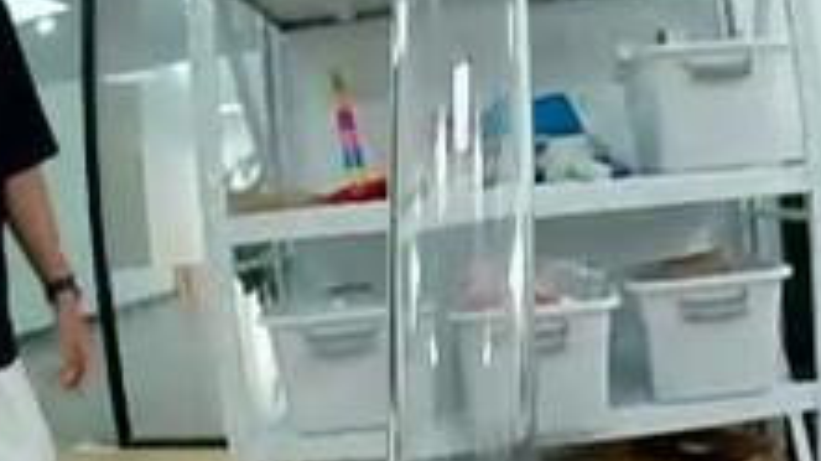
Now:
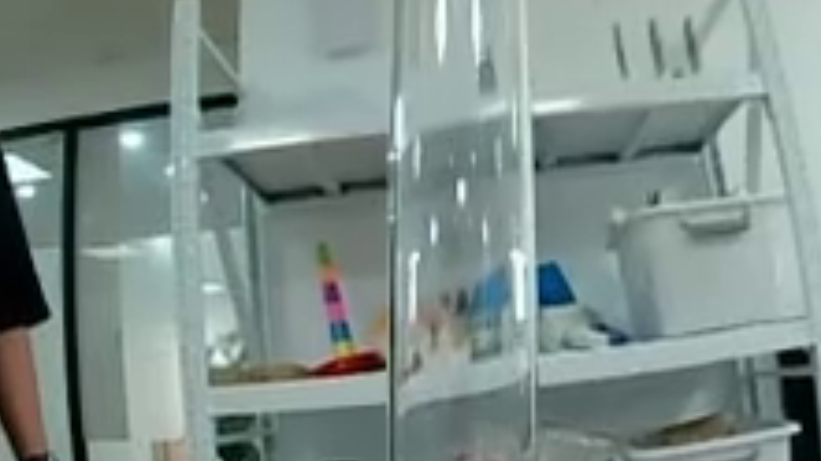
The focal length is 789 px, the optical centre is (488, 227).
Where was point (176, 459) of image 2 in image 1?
[197, 282]
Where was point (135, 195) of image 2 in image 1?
[153, 22]
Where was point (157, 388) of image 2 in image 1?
[178, 212]
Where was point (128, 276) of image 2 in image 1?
[148, 102]
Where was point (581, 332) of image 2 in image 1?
[585, 163]
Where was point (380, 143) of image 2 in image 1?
out of view
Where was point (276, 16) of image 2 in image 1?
out of view
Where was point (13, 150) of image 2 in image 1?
out of view
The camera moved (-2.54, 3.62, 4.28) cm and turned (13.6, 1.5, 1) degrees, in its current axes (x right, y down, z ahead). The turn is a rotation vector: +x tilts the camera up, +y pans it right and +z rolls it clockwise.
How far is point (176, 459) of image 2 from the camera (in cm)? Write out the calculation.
Match in image 1: (197, 282)
Lens distortion: too large to triangulate
Depth by eye ≈ 302.3 cm
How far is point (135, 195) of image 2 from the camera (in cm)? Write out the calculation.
Match in image 1: (153, 22)
Lens distortion: too large to triangulate
Depth by eye ≈ 321.0 cm
